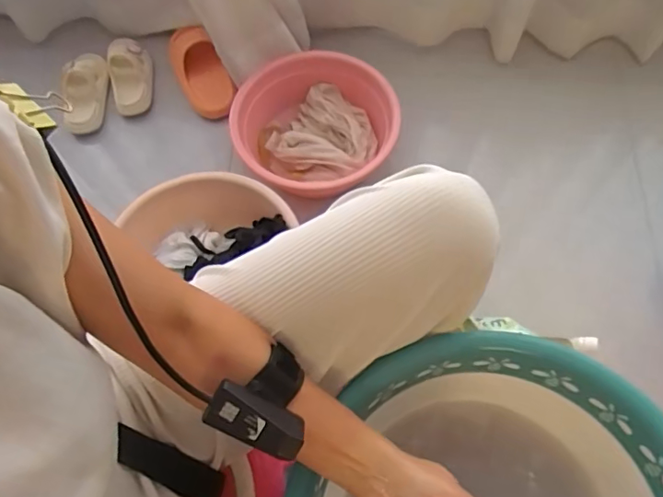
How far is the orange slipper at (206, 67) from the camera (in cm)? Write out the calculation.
Edge pixels: (177, 29), (224, 117)
True size across the view ≈ 20.7 cm
Size in pixels = √((224 - 177)² + (117 - 29)²) = 100 px
Focal length ≈ 520 px
Distance = focal length · true size / size in pixels = 520 · 20.7 / 100 = 107.6 cm
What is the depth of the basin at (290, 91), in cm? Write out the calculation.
Edge pixels: (229, 124), (400, 124)
True size across the view ≈ 32.7 cm
Size in pixels = 400 - 229 = 171 px
Distance = focal length · true size / size in pixels = 520 · 32.7 / 171 = 99.4 cm
